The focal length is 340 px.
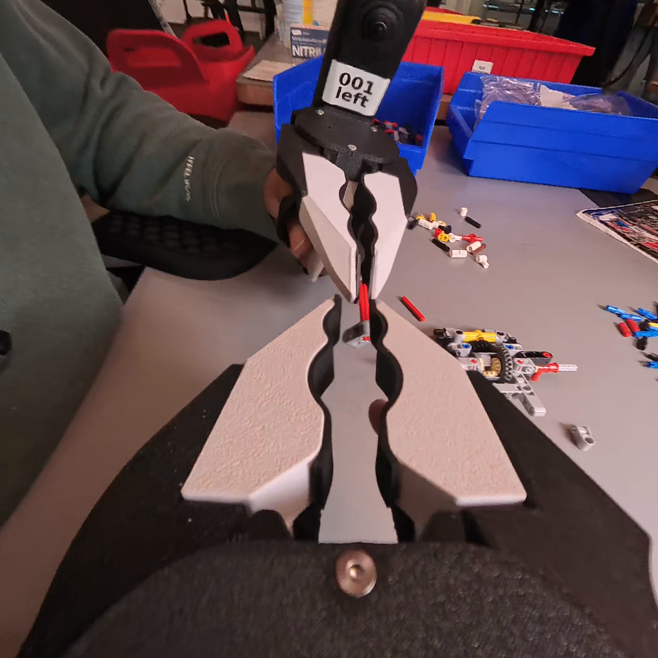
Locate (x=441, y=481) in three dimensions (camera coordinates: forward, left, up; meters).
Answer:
(0.064, -0.022, -0.029)

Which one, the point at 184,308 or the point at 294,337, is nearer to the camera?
the point at 294,337

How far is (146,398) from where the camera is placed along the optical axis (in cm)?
22.8

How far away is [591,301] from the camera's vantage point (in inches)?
12.22

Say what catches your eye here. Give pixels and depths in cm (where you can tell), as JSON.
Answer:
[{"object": "grey table", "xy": [546, 300], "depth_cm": 31.0}, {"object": "loose red axle", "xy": [411, 308], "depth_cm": 29.0}, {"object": "thin red axle", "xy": [363, 300]}, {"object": "gearbox assembly", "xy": [495, 359], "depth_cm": 23.0}, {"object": "small grey connector", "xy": [357, 336], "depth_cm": 16.5}]

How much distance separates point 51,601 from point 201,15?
5372 mm

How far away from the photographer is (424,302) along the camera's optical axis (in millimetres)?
302

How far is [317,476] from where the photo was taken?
7.1cm

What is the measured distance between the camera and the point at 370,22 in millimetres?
190

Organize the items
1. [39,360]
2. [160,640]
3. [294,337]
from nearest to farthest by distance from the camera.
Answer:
[160,640] → [294,337] → [39,360]

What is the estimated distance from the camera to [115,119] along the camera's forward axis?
323 millimetres

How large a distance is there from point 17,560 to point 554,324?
376mm

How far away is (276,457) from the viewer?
0.234 ft

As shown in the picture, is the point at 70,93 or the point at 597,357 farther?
the point at 70,93

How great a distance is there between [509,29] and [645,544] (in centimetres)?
112.7

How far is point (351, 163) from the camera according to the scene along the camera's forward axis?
22.4 cm

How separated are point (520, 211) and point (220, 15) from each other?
15.178 feet

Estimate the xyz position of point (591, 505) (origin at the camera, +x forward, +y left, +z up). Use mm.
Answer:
(57, -48, -32)
